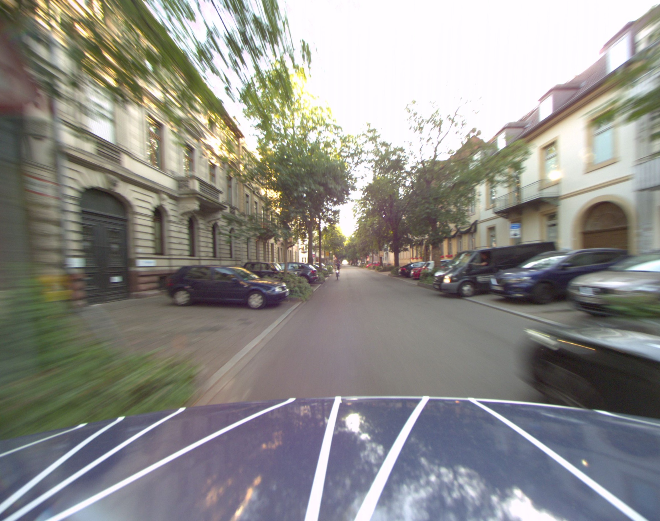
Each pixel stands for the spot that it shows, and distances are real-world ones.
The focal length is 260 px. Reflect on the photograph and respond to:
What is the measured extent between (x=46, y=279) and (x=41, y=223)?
4.99 feet

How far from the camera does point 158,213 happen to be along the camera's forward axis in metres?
12.4

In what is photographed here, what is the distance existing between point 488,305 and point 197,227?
14997 mm

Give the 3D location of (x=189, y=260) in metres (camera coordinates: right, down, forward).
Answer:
(-7.45, 0.04, 14.08)

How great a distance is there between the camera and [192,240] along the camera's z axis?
1507 centimetres

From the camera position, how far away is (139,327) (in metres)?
6.68

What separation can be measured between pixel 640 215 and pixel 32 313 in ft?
53.7

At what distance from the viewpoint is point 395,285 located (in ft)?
60.1

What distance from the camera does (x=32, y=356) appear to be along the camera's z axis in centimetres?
229

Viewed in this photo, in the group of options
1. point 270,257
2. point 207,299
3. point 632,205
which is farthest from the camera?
point 270,257

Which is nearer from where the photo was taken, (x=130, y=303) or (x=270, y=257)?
(x=130, y=303)

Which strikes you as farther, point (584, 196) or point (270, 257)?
point (270, 257)

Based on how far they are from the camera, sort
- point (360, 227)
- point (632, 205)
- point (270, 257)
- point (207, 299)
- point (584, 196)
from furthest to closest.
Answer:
point (360, 227) > point (270, 257) > point (584, 196) > point (632, 205) > point (207, 299)

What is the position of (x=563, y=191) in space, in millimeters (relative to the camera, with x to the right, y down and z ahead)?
(12138, -3556, 13144)

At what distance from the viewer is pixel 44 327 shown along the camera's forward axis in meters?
2.43

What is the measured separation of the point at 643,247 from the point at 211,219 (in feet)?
65.7

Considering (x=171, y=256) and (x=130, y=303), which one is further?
(x=171, y=256)

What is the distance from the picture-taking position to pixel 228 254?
18972mm

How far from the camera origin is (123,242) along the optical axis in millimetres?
10506

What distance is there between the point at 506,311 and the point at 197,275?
35.8ft

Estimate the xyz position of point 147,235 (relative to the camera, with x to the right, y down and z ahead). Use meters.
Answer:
(-7.68, -1.02, 11.28)

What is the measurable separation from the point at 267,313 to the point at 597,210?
1531 cm

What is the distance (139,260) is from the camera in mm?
10766
